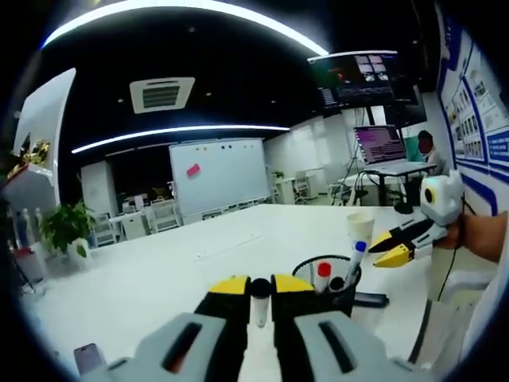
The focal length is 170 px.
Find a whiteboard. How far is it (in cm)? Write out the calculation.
Location: (231, 177)
Endpoints: (214, 141), (225, 206)
Apparent size = √((225 - 214)² + (206 - 141)²) = 66 px
Real size ≈ 58.7 cm
Distance = focal length · real size / apparent size = 170 · 58.7 / 66 = 151.2 cm
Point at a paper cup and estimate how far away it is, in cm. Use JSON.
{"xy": [361, 234], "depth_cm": 31.9}
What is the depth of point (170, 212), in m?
2.924
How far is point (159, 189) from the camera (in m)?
5.011
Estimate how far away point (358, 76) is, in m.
0.622
